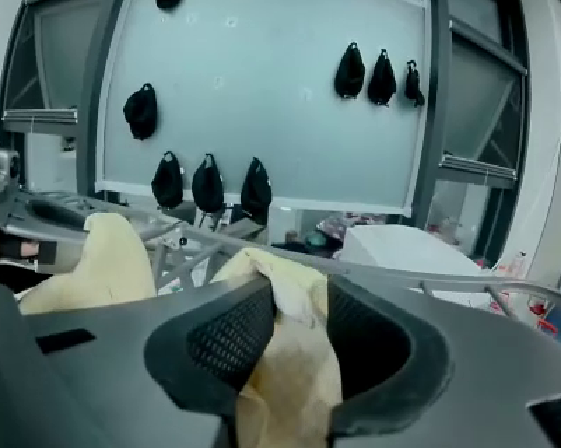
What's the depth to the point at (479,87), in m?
0.804 metres
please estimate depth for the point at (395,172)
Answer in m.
0.980 metres
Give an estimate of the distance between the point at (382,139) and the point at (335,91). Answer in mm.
334 millimetres
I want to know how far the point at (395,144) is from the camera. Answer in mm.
923 millimetres
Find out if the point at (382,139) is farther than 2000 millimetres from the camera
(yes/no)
no
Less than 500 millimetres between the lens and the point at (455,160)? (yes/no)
no
